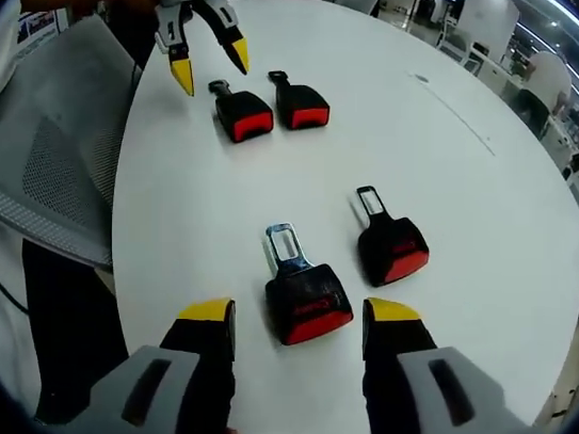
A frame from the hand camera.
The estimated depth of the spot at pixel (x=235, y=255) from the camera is 173 millimetres.
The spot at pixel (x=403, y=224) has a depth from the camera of 163 millimetres.
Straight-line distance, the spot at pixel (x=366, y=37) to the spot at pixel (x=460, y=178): 609 millimetres.
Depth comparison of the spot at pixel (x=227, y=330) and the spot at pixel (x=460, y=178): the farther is the spot at pixel (x=460, y=178).
